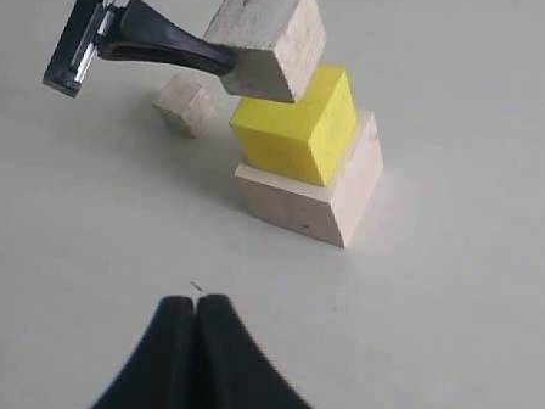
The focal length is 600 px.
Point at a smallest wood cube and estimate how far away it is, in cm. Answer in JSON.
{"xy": [183, 105], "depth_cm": 57.1}
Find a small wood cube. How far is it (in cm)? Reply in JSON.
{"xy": [267, 20], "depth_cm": 32.8}
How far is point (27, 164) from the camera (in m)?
0.660
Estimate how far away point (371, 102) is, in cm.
54.5
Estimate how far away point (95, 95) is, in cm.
67.9
